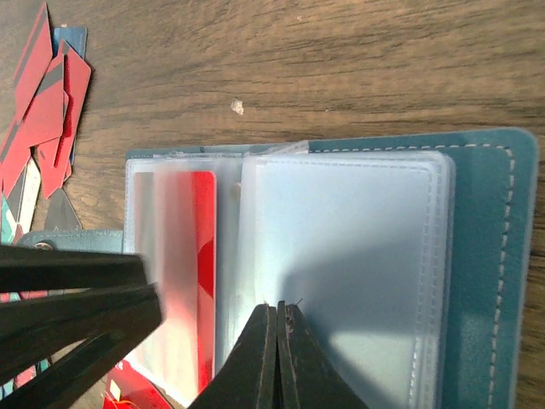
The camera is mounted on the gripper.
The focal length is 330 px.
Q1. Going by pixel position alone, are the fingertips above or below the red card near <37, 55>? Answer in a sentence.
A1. The fingertips appear below the red card near <37, 55> in the 2D image.

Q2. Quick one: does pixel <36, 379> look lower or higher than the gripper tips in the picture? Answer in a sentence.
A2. Pixel <36, 379> is lower in the picture.

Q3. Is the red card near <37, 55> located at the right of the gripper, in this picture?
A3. No

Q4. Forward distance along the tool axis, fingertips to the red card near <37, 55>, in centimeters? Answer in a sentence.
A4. To be level with the red card near <37, 55>, the gripper must still advance 20.0 cm.

